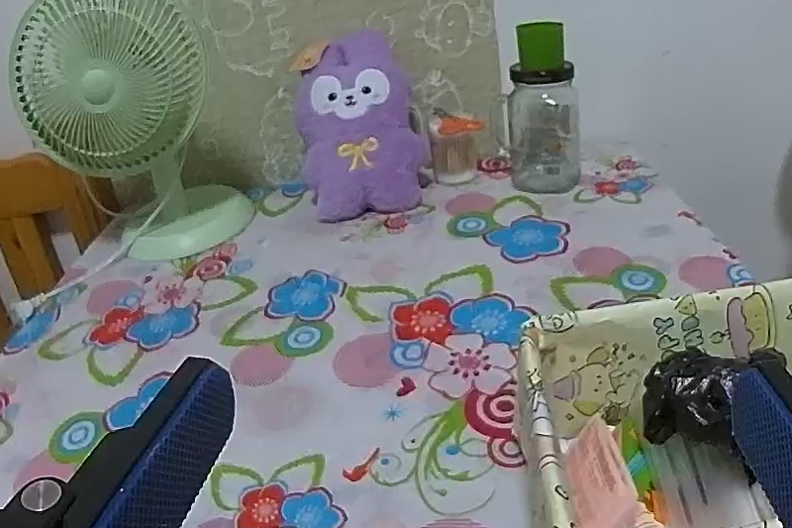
Relative to the camera, the green desk fan located at (109, 47) sits at a depth of 49.3 centimeters.
The width across the purple plush toy located at (362, 150) works out to 12.6 centimeters.
Comparing the yellow cartoon-print box located at (582, 364) with the purple plush toy located at (362, 150), the nearer to the camera is the yellow cartoon-print box.
